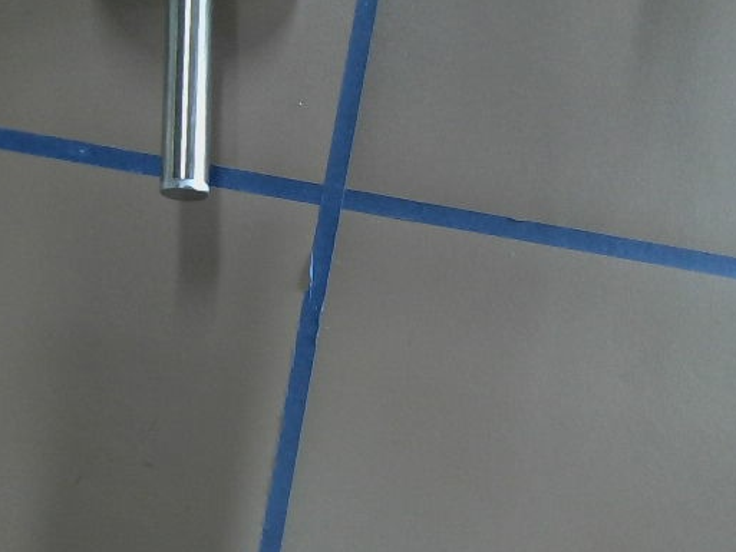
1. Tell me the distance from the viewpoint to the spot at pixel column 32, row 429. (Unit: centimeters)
I'd estimate 30.6 centimeters.
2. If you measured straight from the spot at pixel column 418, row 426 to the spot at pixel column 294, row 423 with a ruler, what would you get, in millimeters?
That's roughly 58 millimeters.
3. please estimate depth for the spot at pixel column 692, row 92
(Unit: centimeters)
32.5 centimeters or so.
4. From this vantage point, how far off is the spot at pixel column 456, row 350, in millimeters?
Close to 315 millimeters.
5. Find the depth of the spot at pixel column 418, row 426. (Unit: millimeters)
313 millimeters from the camera.
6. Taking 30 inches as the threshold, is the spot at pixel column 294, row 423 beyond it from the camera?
No
